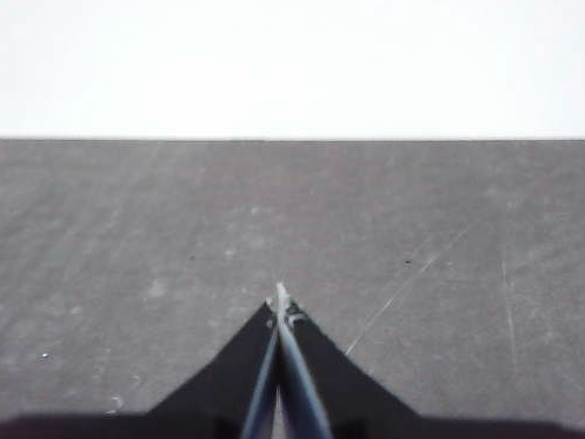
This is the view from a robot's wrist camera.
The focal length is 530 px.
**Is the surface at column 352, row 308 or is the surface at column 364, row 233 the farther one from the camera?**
surface at column 364, row 233

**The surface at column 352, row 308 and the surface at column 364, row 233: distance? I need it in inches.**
4.8

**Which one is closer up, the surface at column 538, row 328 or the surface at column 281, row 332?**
surface at column 281, row 332

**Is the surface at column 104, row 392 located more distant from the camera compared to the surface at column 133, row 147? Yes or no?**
no

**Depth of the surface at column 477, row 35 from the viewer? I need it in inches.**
28.2

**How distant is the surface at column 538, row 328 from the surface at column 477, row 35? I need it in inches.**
16.6

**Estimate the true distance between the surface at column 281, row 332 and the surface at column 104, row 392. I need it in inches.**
14.4

